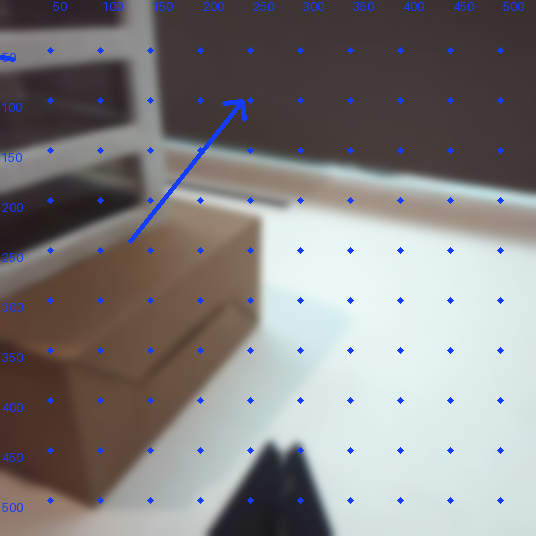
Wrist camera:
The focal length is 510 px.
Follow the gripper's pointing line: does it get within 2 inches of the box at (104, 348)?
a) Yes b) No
b

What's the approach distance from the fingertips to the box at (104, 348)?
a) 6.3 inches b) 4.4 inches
b

